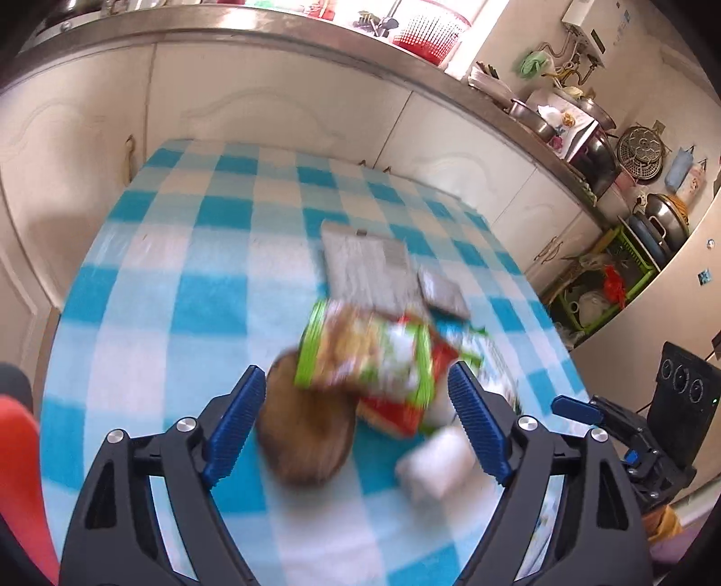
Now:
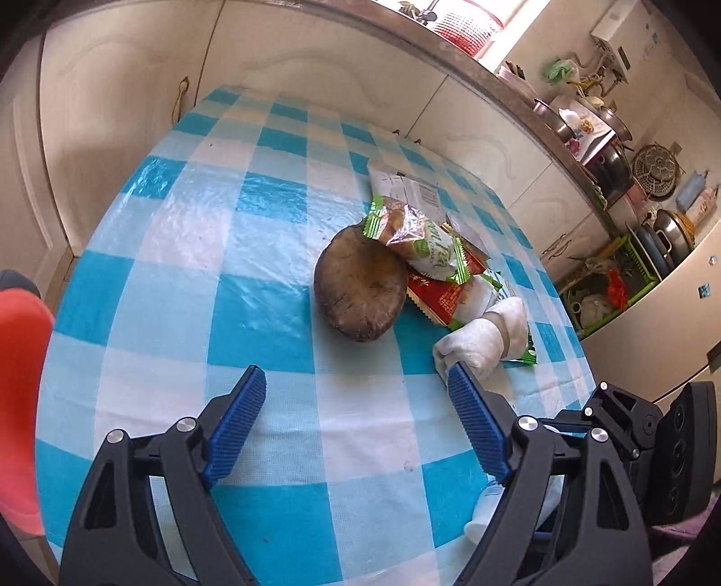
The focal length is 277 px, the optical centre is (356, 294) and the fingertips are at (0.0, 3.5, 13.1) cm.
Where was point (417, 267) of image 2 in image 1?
[369, 394]
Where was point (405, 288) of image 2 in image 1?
[356, 418]
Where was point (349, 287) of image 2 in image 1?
[291, 435]
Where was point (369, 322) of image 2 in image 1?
[314, 473]
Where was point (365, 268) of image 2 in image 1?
[305, 410]
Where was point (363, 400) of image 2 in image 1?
[321, 530]
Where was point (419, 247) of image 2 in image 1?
[362, 378]
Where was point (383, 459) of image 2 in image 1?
[345, 577]
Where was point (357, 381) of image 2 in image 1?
[313, 513]
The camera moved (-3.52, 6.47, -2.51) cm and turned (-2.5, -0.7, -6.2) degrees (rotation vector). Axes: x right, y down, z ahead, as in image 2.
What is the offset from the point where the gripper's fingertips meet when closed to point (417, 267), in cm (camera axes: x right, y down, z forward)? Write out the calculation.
Same point in image 1: (369, 394)
Lens distortion: small
With the camera's turn undone = (369, 394) rotated by (2.5, 0.7, 6.2) degrees = (362, 382)
Disparity in y = 382 - 267 = 115 px
Pixels from centre = 382 - 294 = 88 px
Depth = (focal length · move down - pixels from centre · move ahead) / disparity = (277 · 6.47 - 88 · (-2.51)) / 115 = (1792.19 - (-220.88)) / 115 = 2013.07 / 115 = 17.5 cm
Right of the camera = (x - centre x) · depth / focal length = (417 - 356) · 17.5 / 277 = 3.9 cm
Down from the camera = (y - centre y) · depth / focal length = (267 - 294) · 17.5 / 277 = -1.7 cm
From the fingertips = (right, down, depth) - fingertips = (3.9, -1.7, 17.5) - (0.0, 3.5, 13.1) = (3.9, -5.2, 4.4) cm
Between the fingers? no
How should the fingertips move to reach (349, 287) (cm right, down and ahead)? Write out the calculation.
Same point in image 1: (291, 435)
Lens distortion: too large to triangulate
Depth ≈ 14.7 cm
Right of the camera = (x - centre x) · depth / focal length = (349 - 356) · 14.7 / 277 = -0.4 cm
Down from the camera = (y - centre y) · depth / focal length = (287 - 294) · 14.7 / 277 = -0.4 cm
From the fingertips = (right, down, depth) - fingertips = (-0.4, -0.4, 14.7) - (0.0, 3.5, 13.1) = (-0.4, -3.9, 1.6) cm
Between the fingers? no
